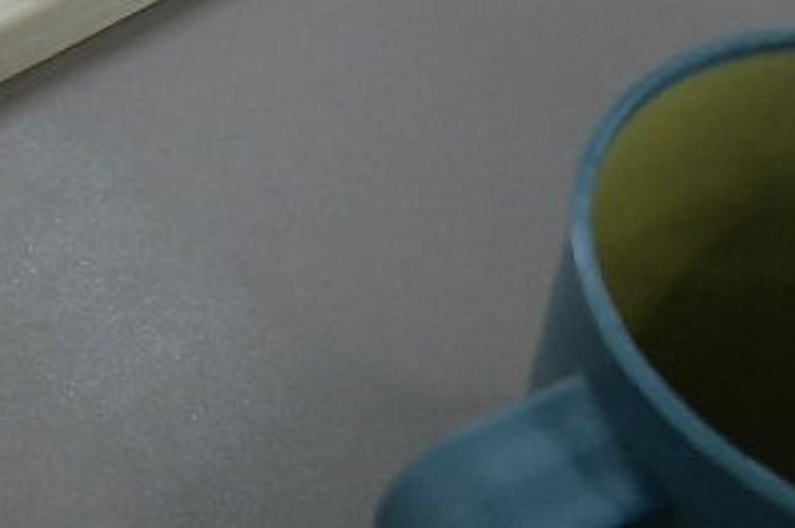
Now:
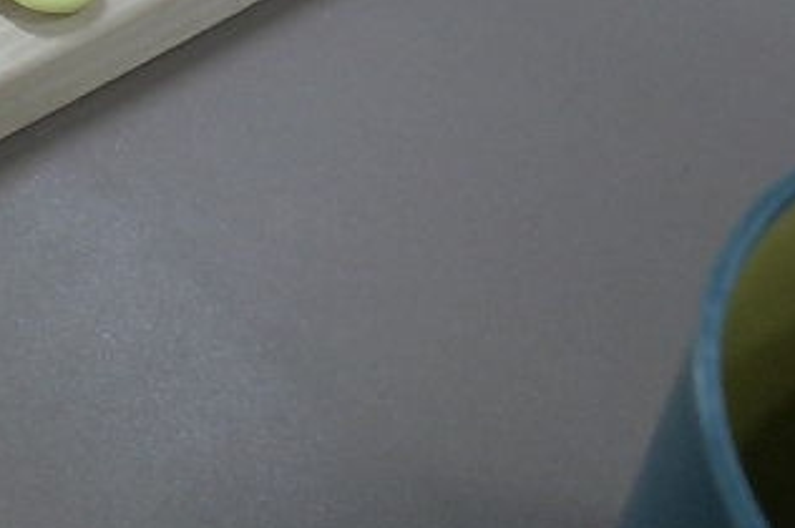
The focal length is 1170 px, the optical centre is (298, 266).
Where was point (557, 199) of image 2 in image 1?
[489, 142]
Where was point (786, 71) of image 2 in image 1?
[695, 30]
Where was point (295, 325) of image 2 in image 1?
[254, 251]
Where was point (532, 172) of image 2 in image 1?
[466, 118]
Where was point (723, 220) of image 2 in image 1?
hidden
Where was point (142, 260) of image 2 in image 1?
[114, 196]
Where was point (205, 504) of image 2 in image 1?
[175, 402]
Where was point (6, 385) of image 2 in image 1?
out of view
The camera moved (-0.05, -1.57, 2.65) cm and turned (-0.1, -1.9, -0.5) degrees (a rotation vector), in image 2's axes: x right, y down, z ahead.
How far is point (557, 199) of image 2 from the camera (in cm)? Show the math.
Same point in image 1: (489, 142)
Lens distortion: small
With the camera's turn undone = (489, 142) rotated by (0.1, 1.9, 0.5) degrees = (530, 141)
Disparity in y = 141 − 199 = -58 px
Pixels from centre = 141 − 266 = -125 px
Depth = (focal length × move down − pixels from centre × move ahead) ÷ disparity = (1170 × (-1.57) − (-125) × 2.65) ÷ (-58) = (-1836.9 − (-331.25)) ÷ (-58) = -1505.65 ÷ (-58) = 26.0 cm
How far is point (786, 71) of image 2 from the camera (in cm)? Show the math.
Same point in image 1: (695, 30)
Lens distortion: small
With the camera's turn undone = (695, 30) rotated by (0.1, 1.9, 0.5) degrees = (741, 29)
Disparity in x = 741 − 786 = -45 px
Pixels from centre = 741 − 298 = 443 px
Depth = (focal length × move right − pixels from centre × move ahead) ÷ disparity = (1170 × (-0.05) − 443 × 2.65) ÷ (-45) = (-58.5 − 1173.95) ÷ (-45) = -1232.45 ÷ (-45) = 27.4 cm
